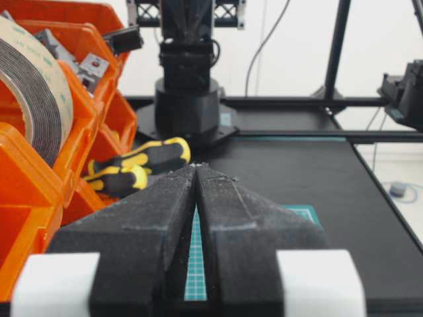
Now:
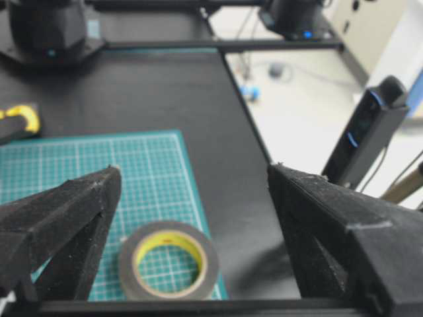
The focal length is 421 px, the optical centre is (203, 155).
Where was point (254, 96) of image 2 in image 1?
hidden
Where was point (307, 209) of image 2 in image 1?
on the gripper
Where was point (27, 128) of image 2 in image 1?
[182, 156]
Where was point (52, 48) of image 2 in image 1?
[189, 132]
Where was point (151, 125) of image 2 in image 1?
[282, 200]
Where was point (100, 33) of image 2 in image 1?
[231, 122]
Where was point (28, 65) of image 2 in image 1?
hidden
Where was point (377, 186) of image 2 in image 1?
out of view
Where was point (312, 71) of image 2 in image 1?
out of view
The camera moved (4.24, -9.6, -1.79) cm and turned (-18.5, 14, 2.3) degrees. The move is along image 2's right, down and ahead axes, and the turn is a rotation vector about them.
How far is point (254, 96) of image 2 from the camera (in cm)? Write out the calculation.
Match in image 1: hidden, so can't triangulate
Depth by eye ≈ 191.7 cm
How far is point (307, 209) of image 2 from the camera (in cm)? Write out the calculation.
Match in image 1: it moves with the camera, so can't triangulate
Depth by eye ≈ 11.7 cm
